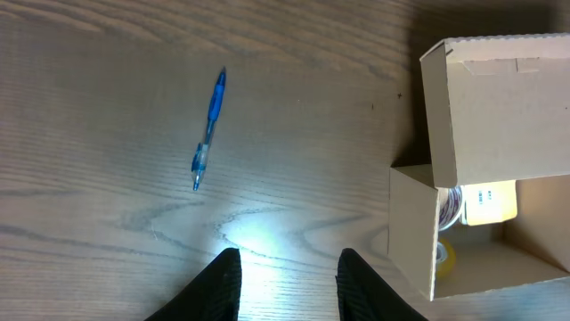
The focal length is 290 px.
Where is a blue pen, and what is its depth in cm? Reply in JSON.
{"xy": [200, 157], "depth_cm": 34.4}
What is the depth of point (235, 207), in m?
0.369
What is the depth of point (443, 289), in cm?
33.6
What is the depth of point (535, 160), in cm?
31.2
